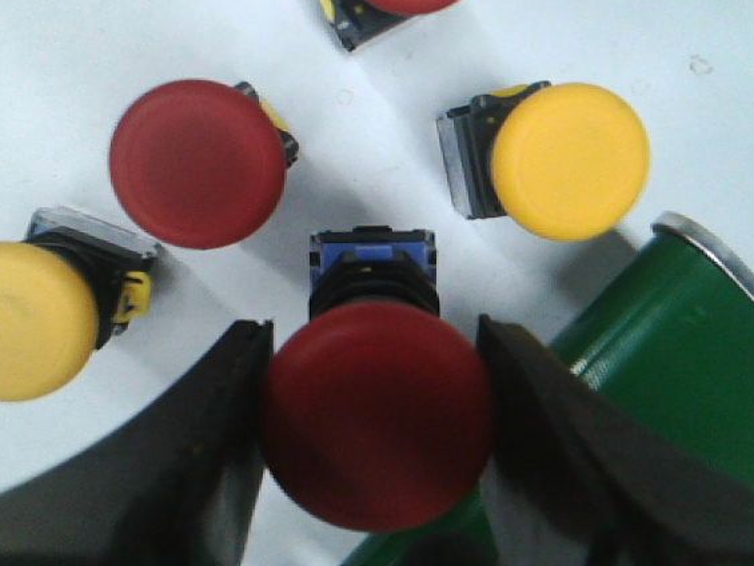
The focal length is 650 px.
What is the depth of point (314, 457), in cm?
10.2
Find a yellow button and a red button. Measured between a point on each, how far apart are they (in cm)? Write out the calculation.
Yellow button: at (571, 151), depth: about 15.6 cm
Red button: at (195, 159), depth: about 14.5 cm
Difference across the image: about 8.7 cm
Depth difference = 15.6 - 14.5 = 1.1 cm
Distance = sqrt(difference across the image^2 + depth difference^2) = sqrt(8.7^2 + 1.1^2) = 8.8 cm
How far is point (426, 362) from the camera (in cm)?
10.2
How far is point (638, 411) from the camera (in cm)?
17.4
